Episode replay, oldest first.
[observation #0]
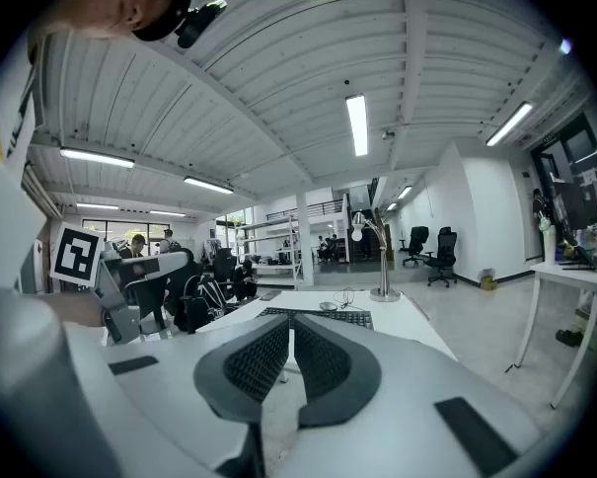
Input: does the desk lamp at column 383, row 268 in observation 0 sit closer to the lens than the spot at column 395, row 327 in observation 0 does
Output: No.
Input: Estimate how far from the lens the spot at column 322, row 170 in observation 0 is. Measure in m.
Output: Approximately 3.567 m.
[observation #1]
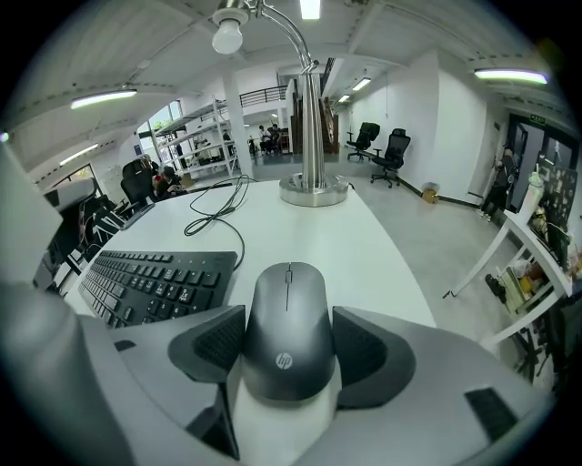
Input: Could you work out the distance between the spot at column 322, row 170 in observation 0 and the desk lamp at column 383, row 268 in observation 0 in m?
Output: approx 3.441 m
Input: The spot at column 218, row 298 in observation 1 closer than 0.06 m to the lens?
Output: No.
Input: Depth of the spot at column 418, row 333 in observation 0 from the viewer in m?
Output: The depth is 0.356 m.
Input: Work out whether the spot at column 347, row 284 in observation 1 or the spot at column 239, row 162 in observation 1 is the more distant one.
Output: Farther: the spot at column 239, row 162 in observation 1
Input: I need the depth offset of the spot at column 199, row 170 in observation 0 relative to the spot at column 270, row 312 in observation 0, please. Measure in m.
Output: About 2.056 m further away.
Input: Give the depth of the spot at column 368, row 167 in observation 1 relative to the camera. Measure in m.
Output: Roughly 2.805 m.
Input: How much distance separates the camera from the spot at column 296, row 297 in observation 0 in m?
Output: 0.856 m, roughly.
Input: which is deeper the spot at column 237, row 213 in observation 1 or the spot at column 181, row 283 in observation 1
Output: That would be the spot at column 237, row 213 in observation 1.
